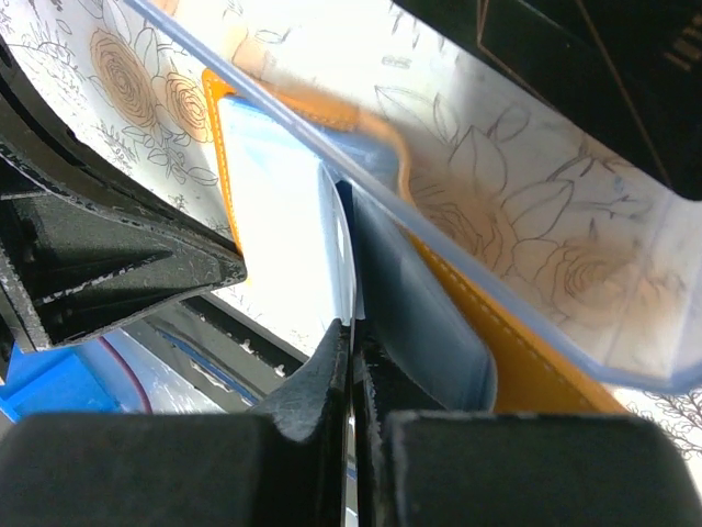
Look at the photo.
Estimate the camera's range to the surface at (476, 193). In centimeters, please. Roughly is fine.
12 cm
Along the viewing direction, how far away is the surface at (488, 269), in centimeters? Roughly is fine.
13 cm
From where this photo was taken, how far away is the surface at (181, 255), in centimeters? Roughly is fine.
19 cm
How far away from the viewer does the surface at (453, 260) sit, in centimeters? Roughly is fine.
13 cm
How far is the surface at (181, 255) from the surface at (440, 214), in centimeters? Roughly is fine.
11 cm
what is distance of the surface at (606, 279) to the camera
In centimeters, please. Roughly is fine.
11 cm
